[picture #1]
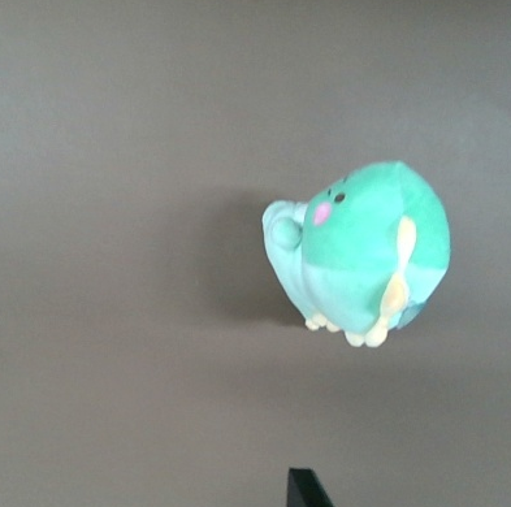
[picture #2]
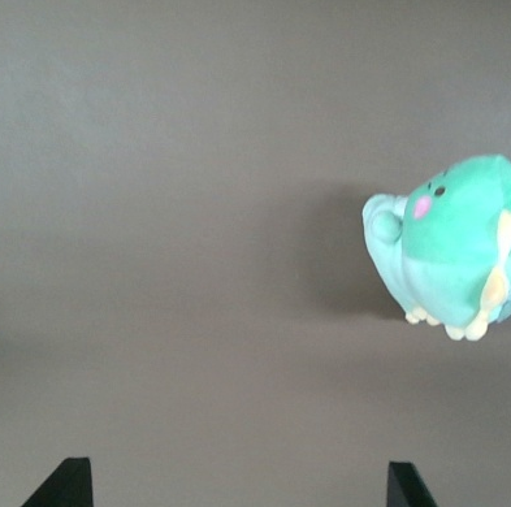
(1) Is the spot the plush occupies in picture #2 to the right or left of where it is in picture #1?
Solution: right
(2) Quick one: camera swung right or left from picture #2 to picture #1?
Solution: right
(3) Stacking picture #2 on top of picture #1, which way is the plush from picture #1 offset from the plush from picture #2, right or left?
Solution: left
